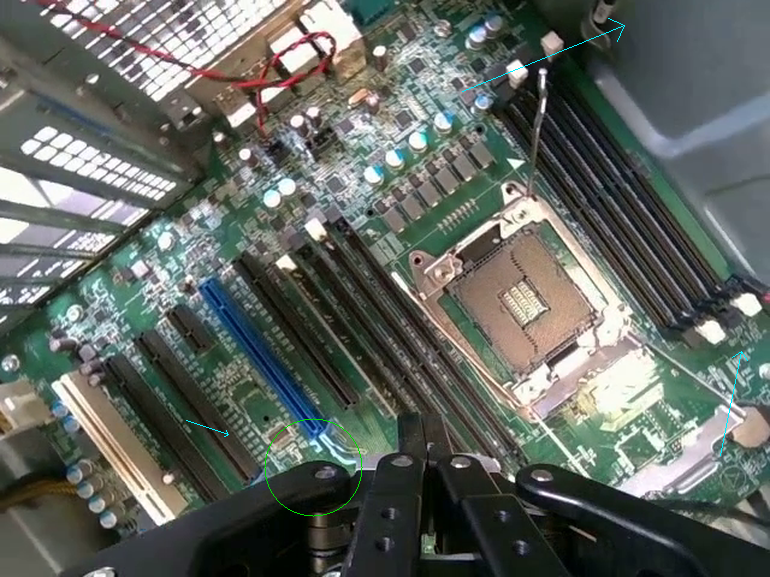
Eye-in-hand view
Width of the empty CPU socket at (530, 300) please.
Roughly 0.049m.

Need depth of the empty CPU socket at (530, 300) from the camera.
Roughly 0.229m.

